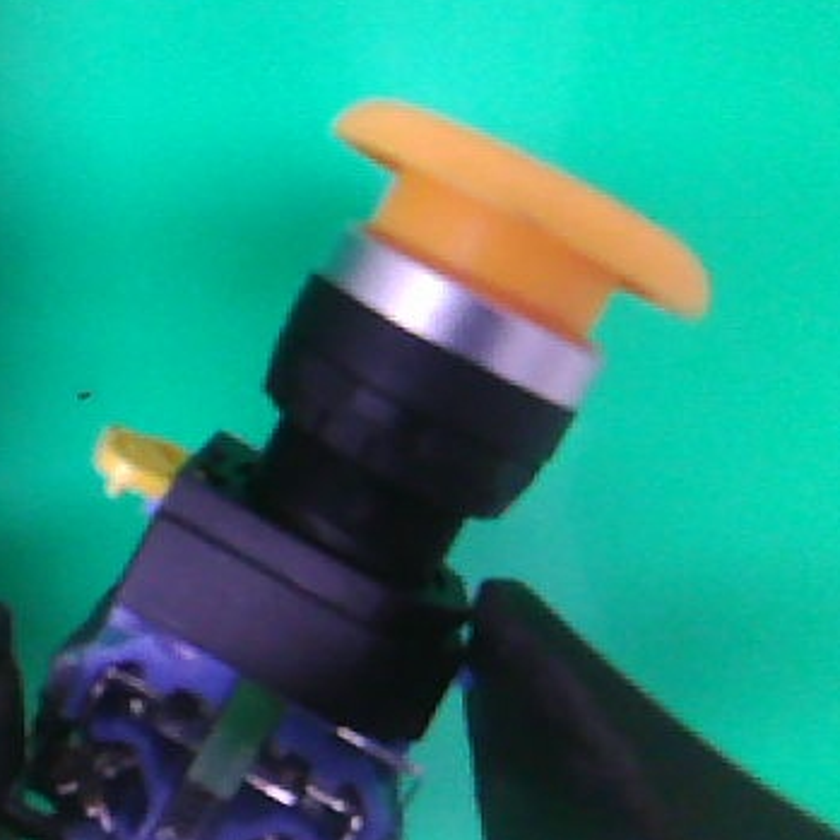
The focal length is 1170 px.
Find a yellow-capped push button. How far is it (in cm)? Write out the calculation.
Position in the image: (506, 222)
Edge pixels: (367, 156), (690, 317)
Apparent size = √((690 - 367)² + (317 - 156)²) = 361 px
Real size ≈ 3.3 cm
Distance = focal length · real size / apparent size = 1170 · 3.3 / 361 = 10.7 cm
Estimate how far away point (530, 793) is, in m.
0.094
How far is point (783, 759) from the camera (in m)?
0.197
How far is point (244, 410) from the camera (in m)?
0.188
